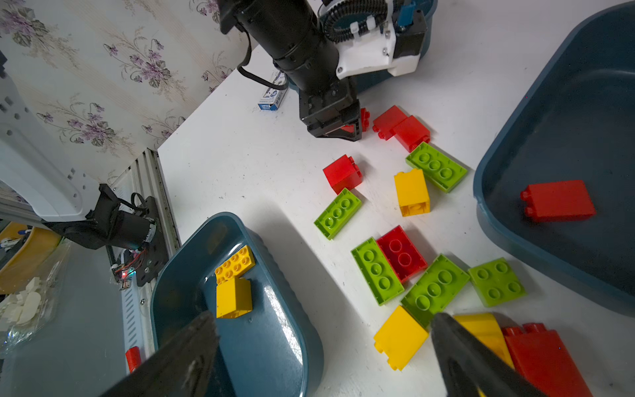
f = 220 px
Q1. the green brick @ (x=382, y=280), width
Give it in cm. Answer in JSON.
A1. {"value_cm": 3.1}

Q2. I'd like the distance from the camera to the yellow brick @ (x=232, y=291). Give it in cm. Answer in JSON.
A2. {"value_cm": 28.9}

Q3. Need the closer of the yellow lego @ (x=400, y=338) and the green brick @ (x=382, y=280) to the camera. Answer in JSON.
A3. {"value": "yellow lego"}

